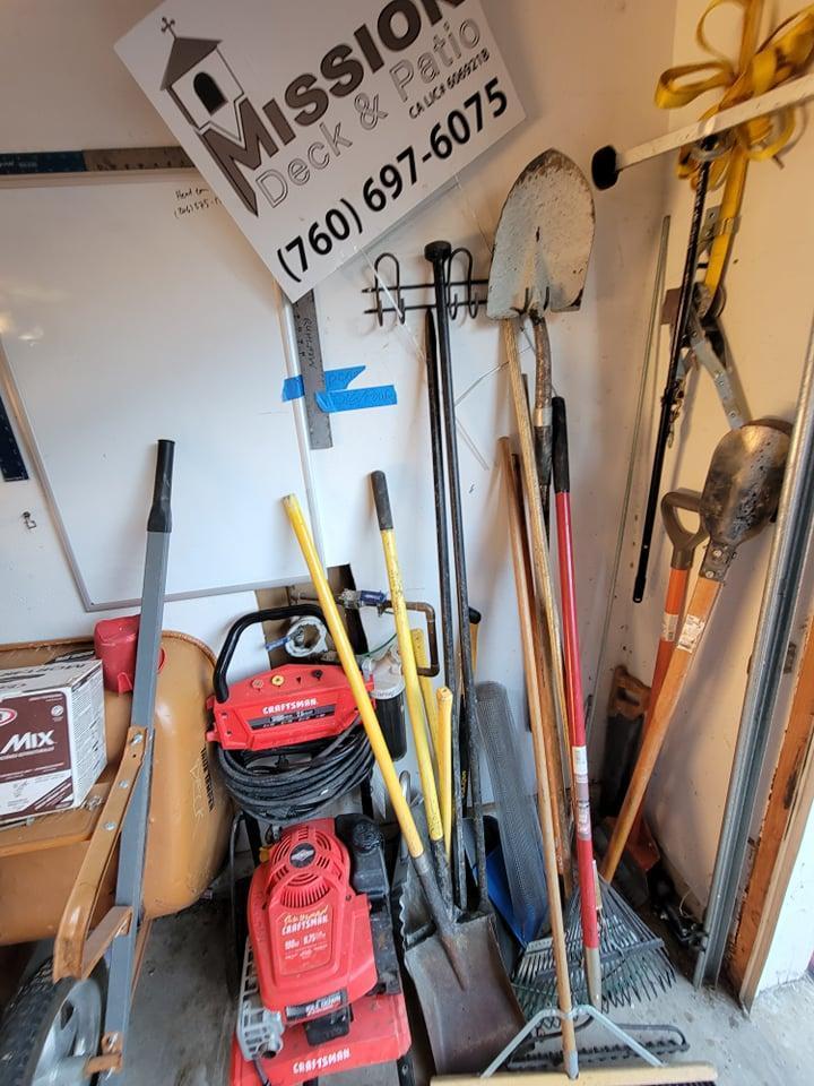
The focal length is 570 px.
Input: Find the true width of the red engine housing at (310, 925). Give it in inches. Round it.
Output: Roughly 9 in
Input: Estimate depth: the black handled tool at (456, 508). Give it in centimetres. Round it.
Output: Roughly 121 cm
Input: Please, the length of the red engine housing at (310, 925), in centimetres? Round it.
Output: Roughly 36 cm
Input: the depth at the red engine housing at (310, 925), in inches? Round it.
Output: Roughly 42 in
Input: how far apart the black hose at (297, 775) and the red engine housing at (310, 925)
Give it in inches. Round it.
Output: Roughly 10 in
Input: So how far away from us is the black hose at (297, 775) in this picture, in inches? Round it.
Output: Roughly 46 in
